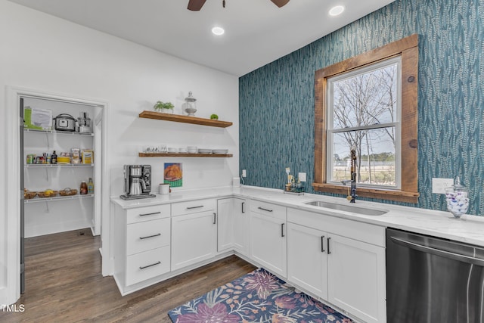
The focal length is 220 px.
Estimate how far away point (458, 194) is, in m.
1.666
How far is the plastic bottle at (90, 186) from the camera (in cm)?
420.7
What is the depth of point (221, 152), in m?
3.488
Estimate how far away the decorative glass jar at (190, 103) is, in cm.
319.7
